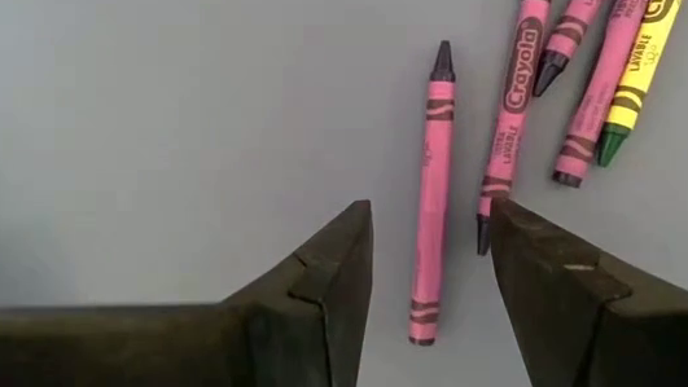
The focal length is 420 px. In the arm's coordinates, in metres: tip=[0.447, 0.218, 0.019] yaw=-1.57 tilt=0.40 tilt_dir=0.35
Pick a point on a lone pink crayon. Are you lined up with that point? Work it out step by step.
Lone pink crayon: pixel (430, 192)
Going straight down, the gripper lands at: (428, 218)
Error right in the image ≈ 0.000 m
Error up in the image ≈ 0.007 m
Image right, in the arm's axes = (cos(yaw), sin(yaw)) = (cos(-1.57), sin(-1.57)) = (0.001, -1.000)
Image up, in the arm's axes = (-sin(yaw), cos(yaw)) = (1.000, 0.001)
Move = error right × image right + error up × image up = 0.000 × (0.001, -1.000) + 0.007 × (1.000, 0.001) = (0.007, 0.000) m
New position = tip + move = (0.447, 0.218) + (0.007, 0.000) = (0.454, 0.218) m
Distance to move = √(0.007² + 0.000²) = 0.007 m
Lined up (within 0.02 m)? 0.007 < 0.02, so yes
